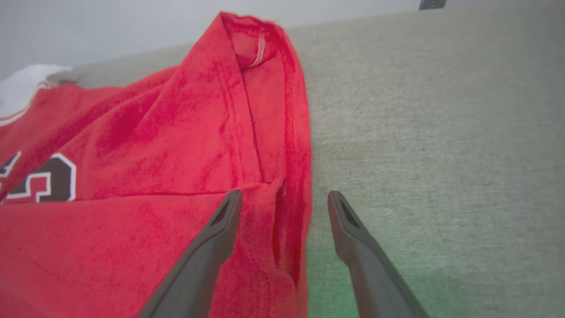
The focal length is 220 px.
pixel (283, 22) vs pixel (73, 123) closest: Pixel (73, 123).
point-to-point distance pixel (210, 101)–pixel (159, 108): 0.039 m.
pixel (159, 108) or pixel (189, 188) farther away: Pixel (159, 108).
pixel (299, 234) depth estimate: 0.119 m.
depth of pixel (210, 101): 0.172 m.
